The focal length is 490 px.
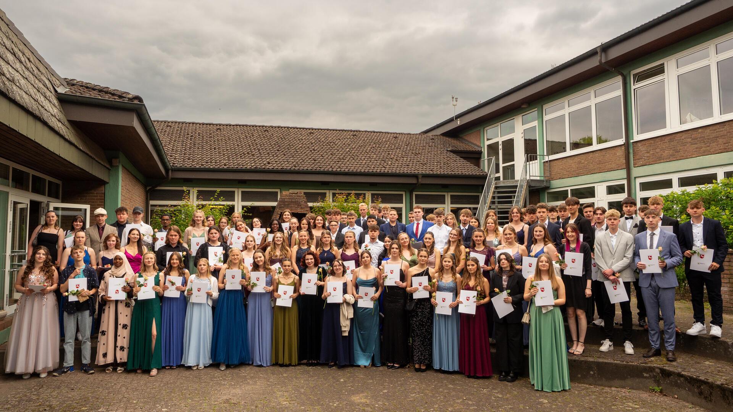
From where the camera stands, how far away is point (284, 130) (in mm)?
23453

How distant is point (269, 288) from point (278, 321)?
0.51 m

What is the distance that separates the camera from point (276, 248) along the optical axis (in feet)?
25.1

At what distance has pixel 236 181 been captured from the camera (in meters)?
18.5

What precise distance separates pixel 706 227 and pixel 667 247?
62 cm

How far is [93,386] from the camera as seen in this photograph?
6203mm

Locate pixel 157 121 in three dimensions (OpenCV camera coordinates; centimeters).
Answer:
(-951, -382, 2208)

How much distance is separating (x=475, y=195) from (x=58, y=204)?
621 inches

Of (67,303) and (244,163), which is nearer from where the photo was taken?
(67,303)

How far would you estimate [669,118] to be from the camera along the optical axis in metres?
13.2

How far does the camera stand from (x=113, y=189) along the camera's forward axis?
1108 centimetres

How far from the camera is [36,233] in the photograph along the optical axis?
7.33m

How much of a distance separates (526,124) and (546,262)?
14.1 meters

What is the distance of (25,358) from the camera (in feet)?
21.0

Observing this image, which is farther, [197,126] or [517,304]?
[197,126]

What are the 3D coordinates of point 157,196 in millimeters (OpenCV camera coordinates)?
(-7619, -340, 17688)

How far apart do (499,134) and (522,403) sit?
16.6 meters

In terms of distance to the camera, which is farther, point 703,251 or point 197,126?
point 197,126

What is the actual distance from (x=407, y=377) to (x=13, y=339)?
17.4 ft

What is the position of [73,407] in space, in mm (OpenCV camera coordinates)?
(-3291, 2259, 5453)

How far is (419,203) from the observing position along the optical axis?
20.4m

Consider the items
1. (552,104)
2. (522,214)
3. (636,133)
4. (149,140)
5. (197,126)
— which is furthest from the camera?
(197,126)

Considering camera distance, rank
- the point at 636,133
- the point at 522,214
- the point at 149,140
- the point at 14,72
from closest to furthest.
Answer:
1. the point at 14,72
2. the point at 522,214
3. the point at 149,140
4. the point at 636,133
